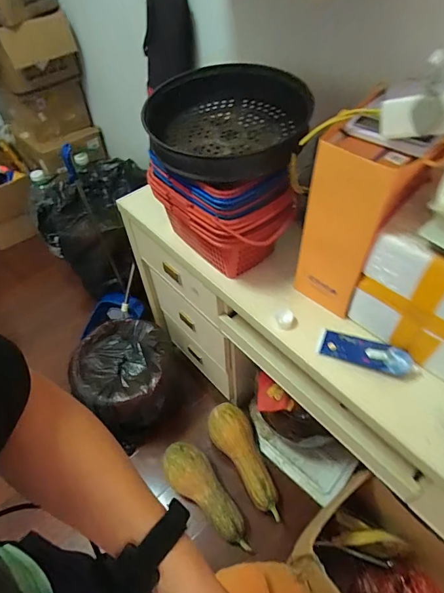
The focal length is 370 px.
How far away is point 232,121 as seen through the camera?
763 mm

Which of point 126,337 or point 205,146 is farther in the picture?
point 126,337

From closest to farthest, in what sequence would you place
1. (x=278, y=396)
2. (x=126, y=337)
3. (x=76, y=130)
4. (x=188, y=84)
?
(x=188, y=84)
(x=278, y=396)
(x=126, y=337)
(x=76, y=130)

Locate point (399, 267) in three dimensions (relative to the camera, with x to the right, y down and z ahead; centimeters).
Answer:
(28.2, -4.6, 57.7)

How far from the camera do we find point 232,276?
81.9 cm

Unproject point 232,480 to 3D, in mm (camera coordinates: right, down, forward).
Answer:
(37, 623, 1253)

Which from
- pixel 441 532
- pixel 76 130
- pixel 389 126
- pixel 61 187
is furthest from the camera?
pixel 76 130

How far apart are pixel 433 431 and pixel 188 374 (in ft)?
3.135

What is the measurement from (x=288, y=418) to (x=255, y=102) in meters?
0.821

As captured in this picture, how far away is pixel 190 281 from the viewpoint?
3.161 ft

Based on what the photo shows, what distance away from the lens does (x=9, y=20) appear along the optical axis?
1.192 meters

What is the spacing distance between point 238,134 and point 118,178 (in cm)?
94.5

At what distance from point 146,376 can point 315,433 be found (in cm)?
54.4

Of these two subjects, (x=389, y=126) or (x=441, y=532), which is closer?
(x=389, y=126)

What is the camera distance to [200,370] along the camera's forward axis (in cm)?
138.7

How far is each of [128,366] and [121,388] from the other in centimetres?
7.9

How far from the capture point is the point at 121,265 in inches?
59.50

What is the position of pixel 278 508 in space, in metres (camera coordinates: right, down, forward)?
(0.171, 0.638, 1.112)

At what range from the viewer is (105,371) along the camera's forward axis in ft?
3.894

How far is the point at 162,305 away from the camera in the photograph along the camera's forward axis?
123.6 centimetres

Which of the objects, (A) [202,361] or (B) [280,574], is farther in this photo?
(A) [202,361]

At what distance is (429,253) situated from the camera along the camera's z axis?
1.764 ft

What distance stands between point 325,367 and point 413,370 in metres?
0.151
